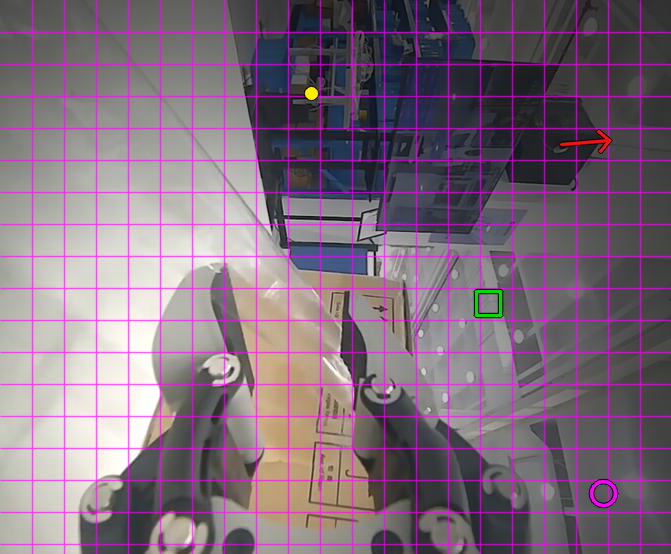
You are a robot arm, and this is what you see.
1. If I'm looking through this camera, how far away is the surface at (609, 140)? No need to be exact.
3.8 m
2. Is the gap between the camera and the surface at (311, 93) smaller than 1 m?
No
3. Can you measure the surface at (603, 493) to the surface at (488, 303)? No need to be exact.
2.9 m
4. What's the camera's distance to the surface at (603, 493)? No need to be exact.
4.3 m
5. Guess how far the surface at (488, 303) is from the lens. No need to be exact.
5.6 m
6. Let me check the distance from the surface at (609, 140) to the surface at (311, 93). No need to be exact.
3.3 m
